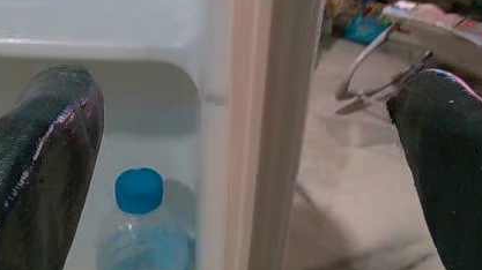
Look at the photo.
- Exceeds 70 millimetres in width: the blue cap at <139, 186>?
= No.
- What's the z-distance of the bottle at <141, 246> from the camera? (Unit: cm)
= 29.7
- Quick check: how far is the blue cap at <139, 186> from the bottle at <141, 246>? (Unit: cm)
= 4.3
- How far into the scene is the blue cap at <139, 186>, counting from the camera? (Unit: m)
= 0.286
